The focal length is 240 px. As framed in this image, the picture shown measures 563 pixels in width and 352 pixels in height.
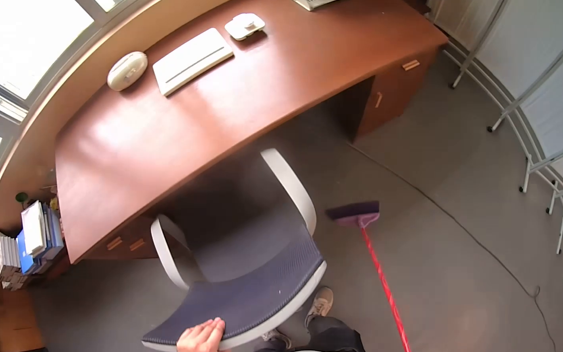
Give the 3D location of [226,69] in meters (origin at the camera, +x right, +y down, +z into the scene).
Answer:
(-0.207, -0.414, 0.861)

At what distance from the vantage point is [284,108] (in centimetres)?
79.0

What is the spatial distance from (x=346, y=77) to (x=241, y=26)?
0.475 meters

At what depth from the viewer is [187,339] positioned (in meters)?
0.357

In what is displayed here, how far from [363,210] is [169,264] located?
1113 millimetres

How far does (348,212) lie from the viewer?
4.665 ft

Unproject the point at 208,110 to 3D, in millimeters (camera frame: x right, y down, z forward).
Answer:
(-260, -236, 825)

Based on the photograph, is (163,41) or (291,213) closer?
(291,213)

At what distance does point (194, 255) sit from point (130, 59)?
91.2 cm

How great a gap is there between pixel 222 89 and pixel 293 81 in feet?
0.854

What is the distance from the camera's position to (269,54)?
86.2cm

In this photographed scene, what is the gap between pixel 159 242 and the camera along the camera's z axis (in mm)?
761

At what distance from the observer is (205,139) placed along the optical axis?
796 mm

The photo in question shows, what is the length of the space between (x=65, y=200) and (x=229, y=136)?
0.878m

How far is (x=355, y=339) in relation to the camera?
587mm

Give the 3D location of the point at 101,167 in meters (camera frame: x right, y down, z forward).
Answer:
(-0.744, -0.049, 0.810)

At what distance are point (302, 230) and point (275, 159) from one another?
24.4 cm

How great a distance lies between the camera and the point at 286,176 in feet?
2.527

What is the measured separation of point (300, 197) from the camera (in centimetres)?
75.3
